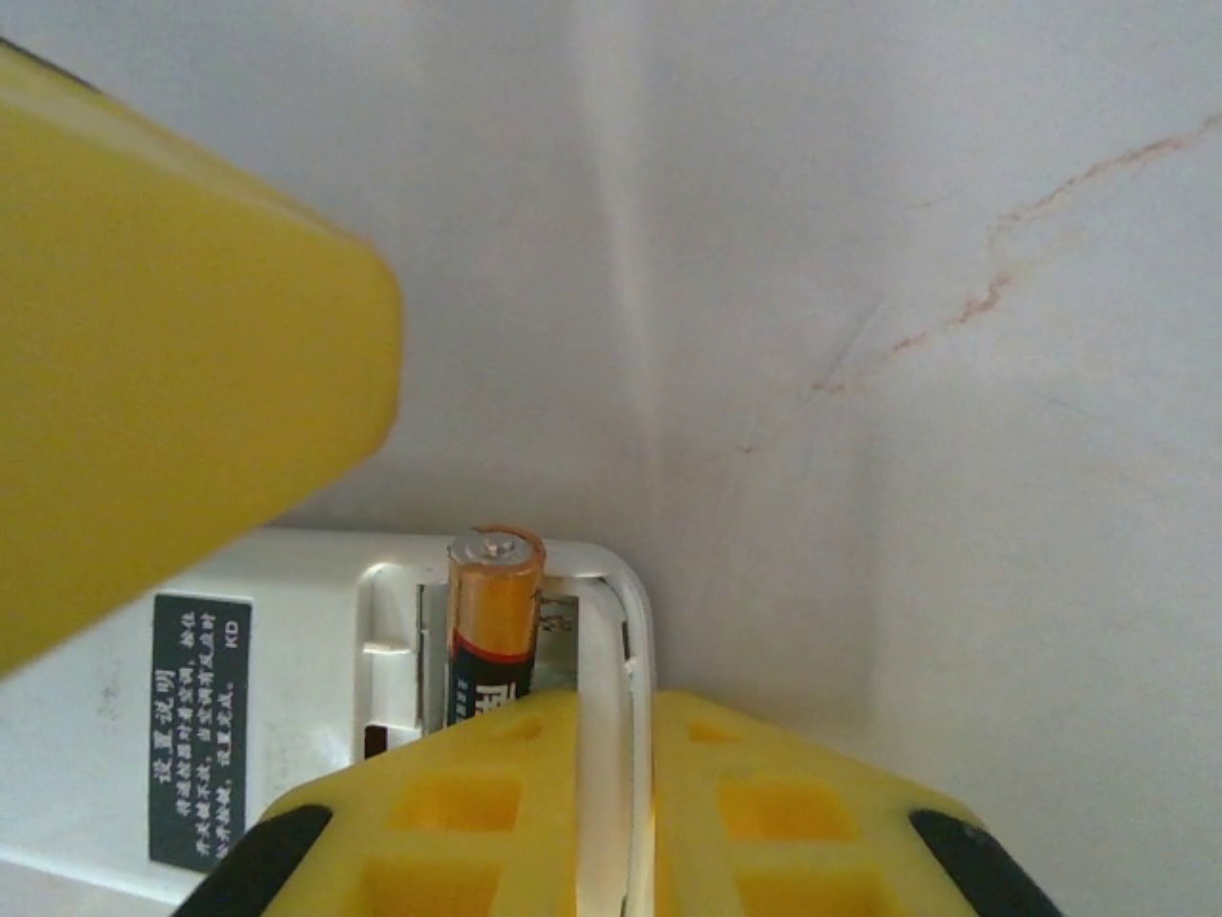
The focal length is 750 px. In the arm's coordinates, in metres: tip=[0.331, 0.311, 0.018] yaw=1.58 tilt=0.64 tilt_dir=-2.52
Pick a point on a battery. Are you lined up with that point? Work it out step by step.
Battery: at (499, 558)
Where the gripper would land, going straight down: (618, 726)
Gap right in the image ≈ -0.006 m
Gap up in the image ≈ 0.022 m
Image right, in the arm's axes = (cos(yaw), sin(yaw)) = (cos(1.58), sin(1.58)) = (-0.009, 1.000)
Image up, in the arm's axes = (-sin(yaw), cos(yaw)) = (-1.000, -0.009)
Move = gap right · image right + gap up · image up = -0.006 · (-0.009, 1.000) + 0.022 · (-1.000, -0.009) = (-0.022, -0.006) m
Target = tip + move = (0.331, 0.311) + (-0.022, -0.006) = (0.309, 0.305) m
Distance to move = √((-0.022)² + (-0.006)²) = 0.023 m
Lined up (within 0.02 m)? 0.023 ≥ 0.02, so no
